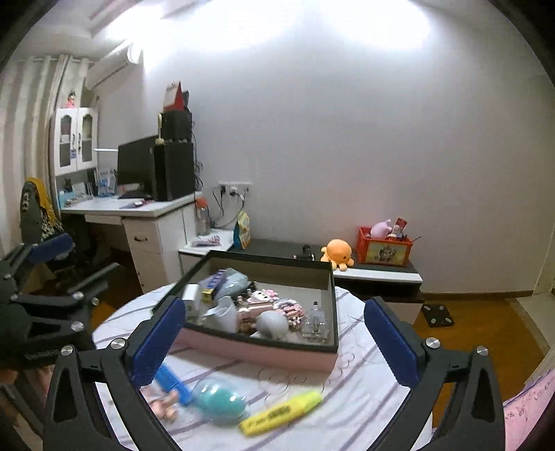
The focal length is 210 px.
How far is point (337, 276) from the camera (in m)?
1.084
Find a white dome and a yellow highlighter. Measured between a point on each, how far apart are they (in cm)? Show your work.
White dome: pixel (272, 323), depth ~ 26.8 cm
Yellow highlighter: pixel (281, 413), depth ~ 18.4 cm
Offset across the image ~ 8.9 cm
Depth offset = 26.8 - 18.4 = 8.4 cm
Straight-line distance = sqrt(offset across the image**2 + depth offset**2) = sqrt(8.9**2 + 8.4**2) = 12.2 cm
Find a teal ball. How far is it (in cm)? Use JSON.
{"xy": [220, 404], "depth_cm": 18.3}
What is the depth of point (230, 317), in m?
0.303
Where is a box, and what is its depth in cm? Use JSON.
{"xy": [264, 350], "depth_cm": 25.3}
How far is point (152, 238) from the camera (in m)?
1.064
